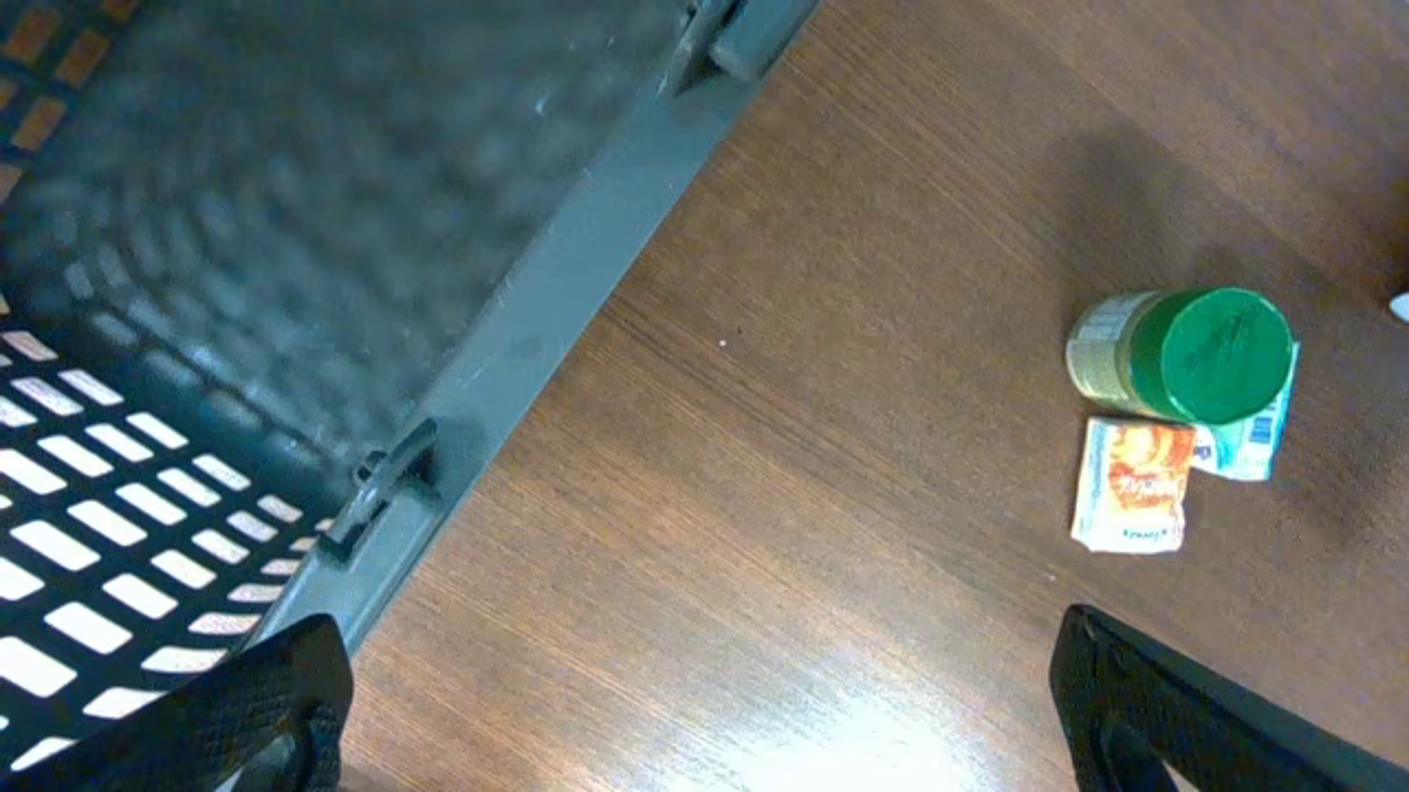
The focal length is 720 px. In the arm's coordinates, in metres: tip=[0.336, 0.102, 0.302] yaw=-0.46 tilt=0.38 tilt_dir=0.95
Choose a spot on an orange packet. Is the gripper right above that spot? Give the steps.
Orange packet: pixel (1137, 458)
Spot straight below the gripper: (667, 412)
Error right in the image ≈ 0.264 m
Error up in the image ≈ -0.021 m
Image right, in the arm's axes = (cos(yaw), sin(yaw)) = (cos(-0.46), sin(-0.46)) = (0.896, -0.444)
Image up, in the arm's axes = (-sin(yaw), cos(yaw)) = (0.444, 0.896)
Move = error right × image right + error up × image up = 0.264 × (0.896, -0.444) + (-0.021) × (0.444, 0.896) = (0.227, -0.136) m
Goal = tip + move = (0.336, 0.102) + (0.227, -0.136) = (0.563, -0.034) m
Length of the move = √(0.227² + (-0.136)²) = 0.265 m
Lined up (within 0.02 m)? 0.265 ≥ 0.02, so no
